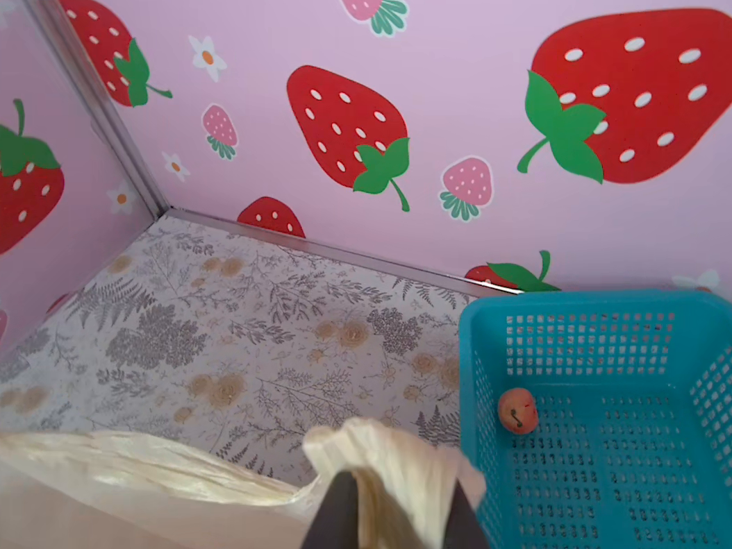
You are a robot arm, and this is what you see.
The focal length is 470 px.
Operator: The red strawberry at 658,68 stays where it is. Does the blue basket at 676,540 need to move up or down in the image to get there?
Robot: up
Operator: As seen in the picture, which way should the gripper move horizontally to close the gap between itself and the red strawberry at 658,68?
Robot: right
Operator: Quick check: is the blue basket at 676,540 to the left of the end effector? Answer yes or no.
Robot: no
